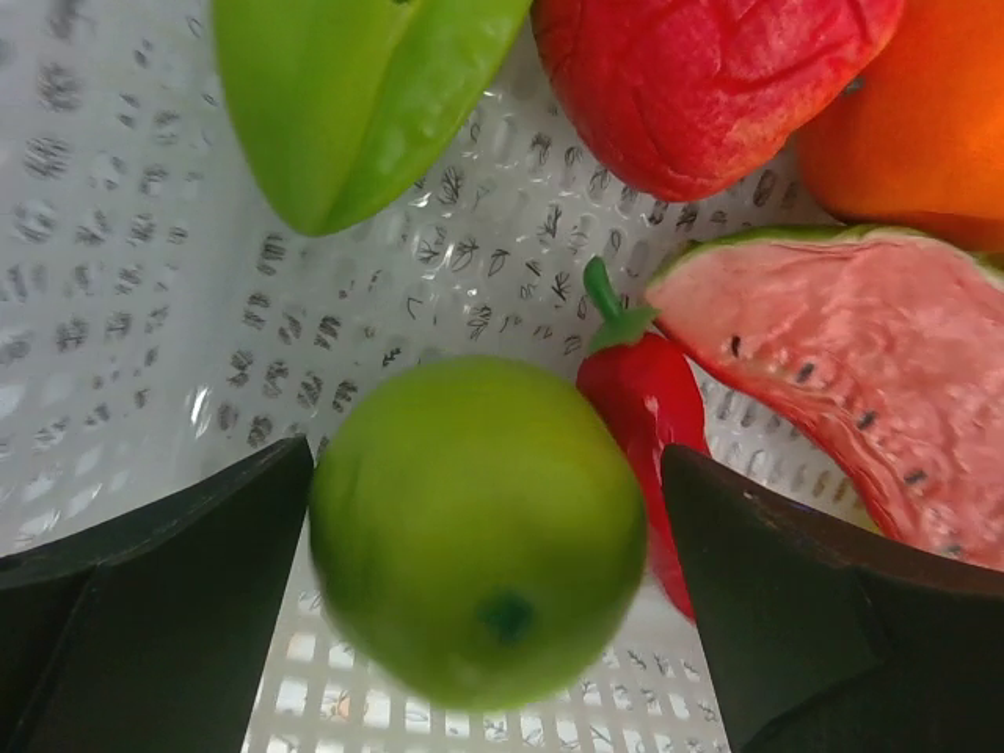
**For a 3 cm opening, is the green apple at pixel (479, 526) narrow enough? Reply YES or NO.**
NO

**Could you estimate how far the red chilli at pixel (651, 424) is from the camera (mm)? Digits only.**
155

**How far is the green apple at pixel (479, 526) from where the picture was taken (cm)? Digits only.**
10.8

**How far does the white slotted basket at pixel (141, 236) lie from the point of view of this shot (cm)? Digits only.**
12.6

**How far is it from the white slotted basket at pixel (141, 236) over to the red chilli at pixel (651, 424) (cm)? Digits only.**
12.3

